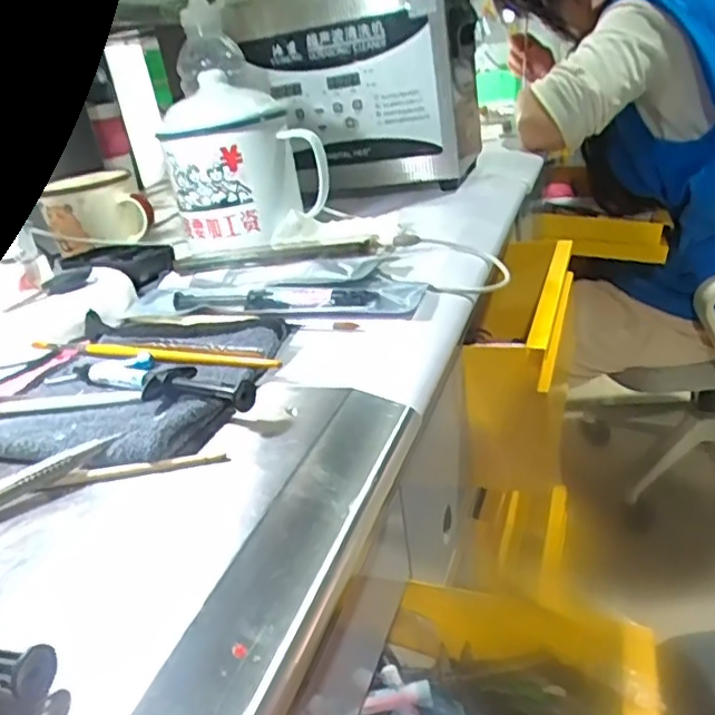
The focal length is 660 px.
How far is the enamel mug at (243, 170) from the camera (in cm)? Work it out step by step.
Edge pixels: (218, 68), (218, 249)
True size across the line of sight ≈ 16.7 cm
Size in the image = 249 − 68 = 181 px
Depth = focal length × true size ÷ size in the image = 660 × 16.7 ÷ 181 = 60.9 cm
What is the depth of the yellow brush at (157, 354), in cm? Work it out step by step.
Edge pixels: (32, 342), (280, 365)
True size across the line of sight ≈ 14.5 cm
Size in the image = √((280 − 32)² + (365 − 342)²) = 249 px
Depth = focal length × true size ÷ size in the image = 660 × 14.5 ÷ 249 = 38.4 cm
